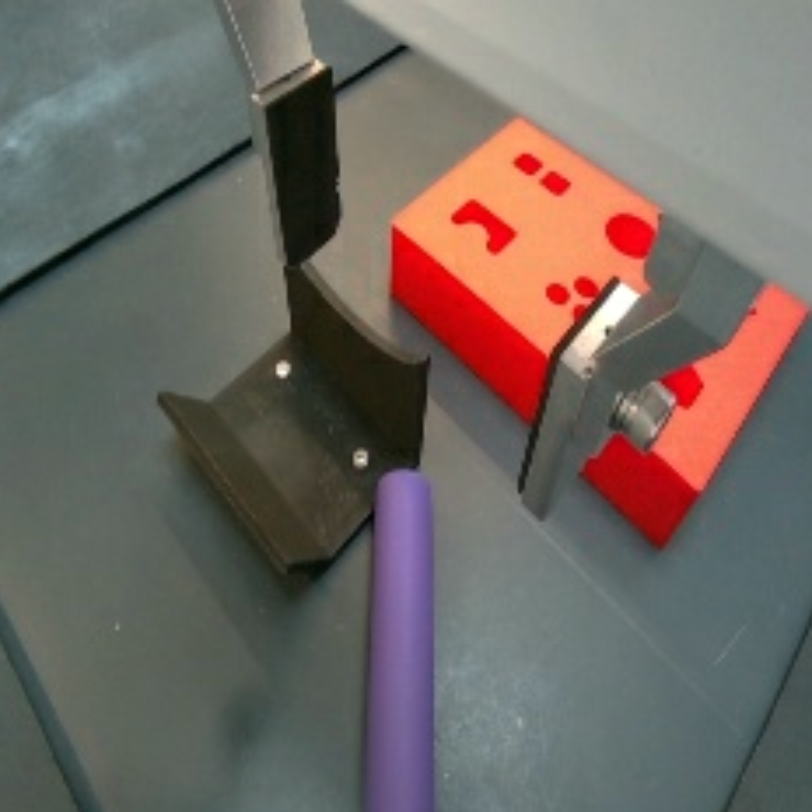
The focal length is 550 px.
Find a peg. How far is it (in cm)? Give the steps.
Position in the image: (400, 666)
Edges: (369, 679), (432, 679)
Size in pixels = 432 - 369 = 63 px
True size ≈ 3.0 cm
Depth = focal length × true size / size in pixels = 550 × 3.0 / 63 = 26.2 cm
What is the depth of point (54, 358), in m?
0.376
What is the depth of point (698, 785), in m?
0.266
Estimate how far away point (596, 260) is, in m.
0.358
